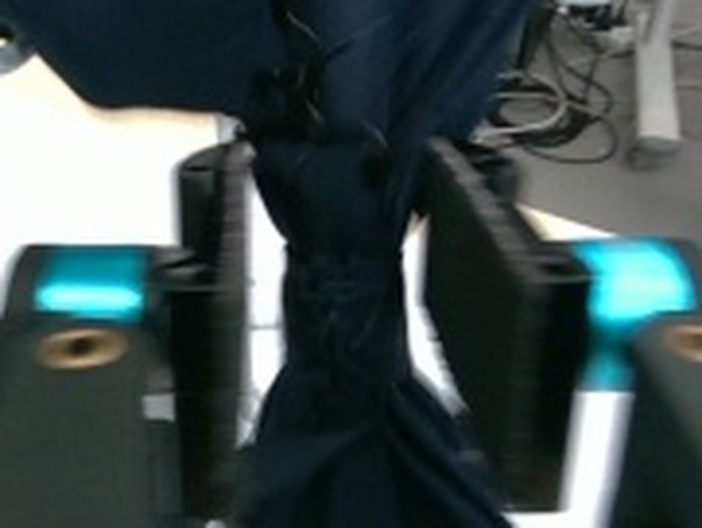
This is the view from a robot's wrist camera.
**Question:** Which would the camera see as farther away: the spot at pixel x=533, y=87 or the spot at pixel x=327, y=114? Use a full sentence.
**Answer:** Comparing how far the spot at pixel x=533, y=87 and the spot at pixel x=327, y=114 are from the camera, the farther is the spot at pixel x=533, y=87.

**Question:** Give me the depth of the spot at pixel x=32, y=265. [mm] Use a full sentence.
**Answer:** The photo places the spot at pixel x=32, y=265 at a depth of 82 mm.

**Question:** Which one is more in the foreground, the spot at pixel x=521, y=87 or the spot at pixel x=358, y=87? Use a full sentence.
**Answer:** Between the spot at pixel x=521, y=87 and the spot at pixel x=358, y=87, the one more in the foreground is the spot at pixel x=358, y=87.

**Question:** Determine whether the spot at pixel x=525, y=498 is positioned at a distance of less than 200 mm from the camera.
**Answer:** Yes.

